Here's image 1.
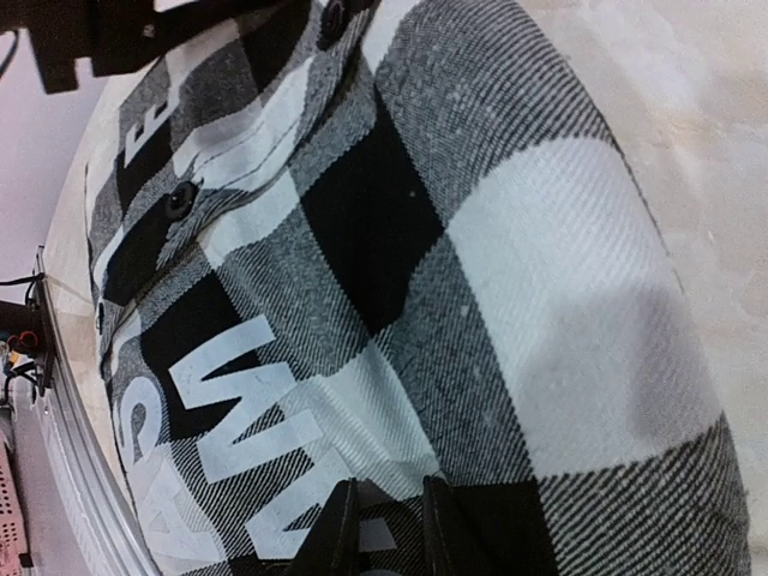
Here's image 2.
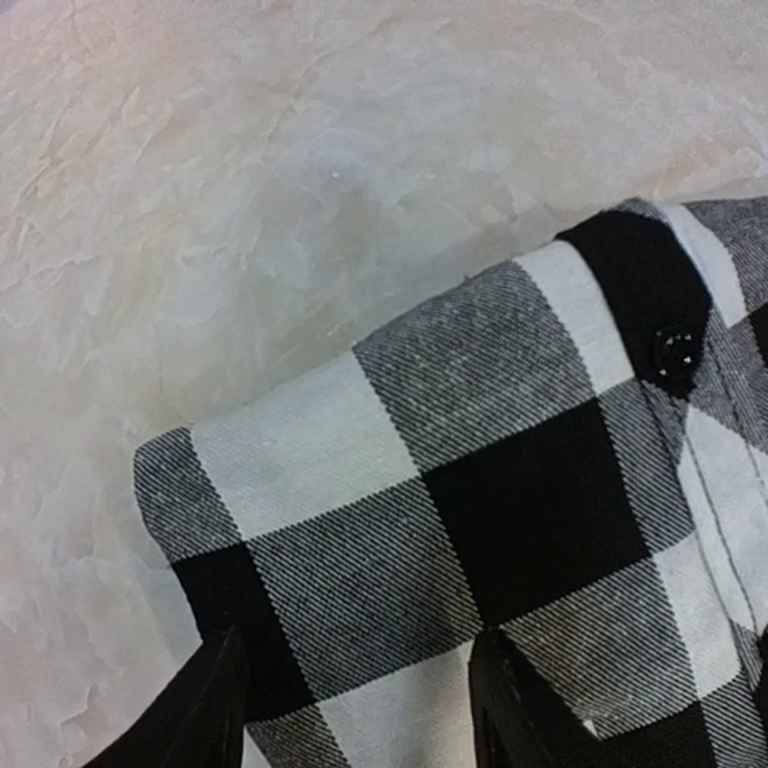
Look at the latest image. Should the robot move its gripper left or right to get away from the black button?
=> Left
